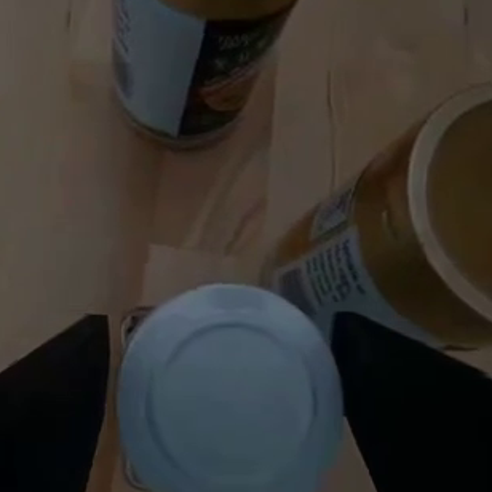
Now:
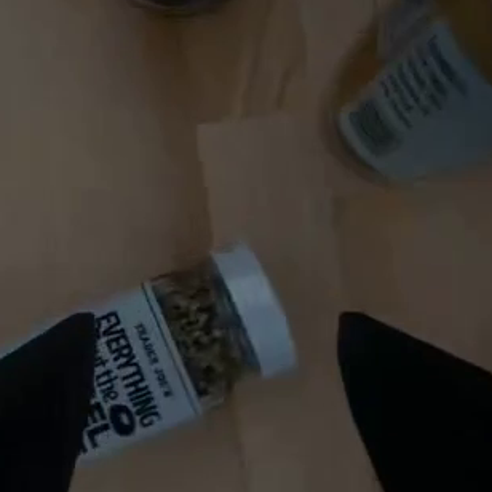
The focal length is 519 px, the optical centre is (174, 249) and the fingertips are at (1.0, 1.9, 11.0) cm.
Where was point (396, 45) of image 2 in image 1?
[323, 236]
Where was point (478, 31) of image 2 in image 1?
[375, 250]
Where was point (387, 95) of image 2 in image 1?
[309, 272]
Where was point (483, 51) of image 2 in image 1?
[376, 267]
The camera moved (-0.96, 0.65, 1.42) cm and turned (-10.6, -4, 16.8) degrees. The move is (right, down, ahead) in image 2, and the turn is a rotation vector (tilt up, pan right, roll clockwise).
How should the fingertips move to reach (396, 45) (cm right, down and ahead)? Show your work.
Same point in image 1: (323, 236)
Lens distortion: small
Without the rotation = (323, 236) rotated by (10.6, 4, -16.8) degrees = (343, 87)
Disparity in x = 343 - 396 = -53 px
Pixels from centre = 343 - 174 = 169 px
Depth = (focal length × move right - pixels from centre × move ahead) / disparity = (519 × (-0.96) - 169 × 1.42) / (-53) = (-498.24 - 239.98) / (-53) = -738.22 / (-53) = 13.9 cm
Right of the camera = (x - centre x) × depth / focal length = (396 - 174) × 13.9 / 519 = 5.9 cm
Down from the camera = (y - centre y) × depth / focal length = (45 - 249) × 13.9 / 519 = -5.5 cm
Offset = (right, down, depth) - fingertips = (5.9, -5.5, 13.9) - (1.0, 1.9, 11.0) = (4.9, -7.4, 2.9) cm
Between the fingers? no
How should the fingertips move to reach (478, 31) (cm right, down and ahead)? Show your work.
Same point in image 1: (375, 250)
Lens distortion: small
Without the rotation = (375, 250) rotated by (10.6, 4, -16.8) degrees = (400, 85)
Disparity in x = 400 - 478 = -78 px
Pixels from centre = 400 - 174 = 226 px
Depth = (focal length × move right - pixels from centre × move ahead) / disparity = (519 × (-0.96) - 226 × 1.42) / (-78) = (-498.24 - 320.92) / (-78) = -819.16 / (-78) = 10.5 cm
Right of the camera = (x - centre x) × depth / focal length = (478 - 174) × 10.5 / 519 = 6.2 cm
Down from the camera = (y - centre y) × depth / focal length = (31 - 249) × 10.5 / 519 = -4.4 cm
Offset = (right, down, depth) - fingertips = (6.2, -4.4, 10.5) - (1.0, 1.9, 11.0) = (5.2, -6.3, -0.5) cm
Between the fingers? no
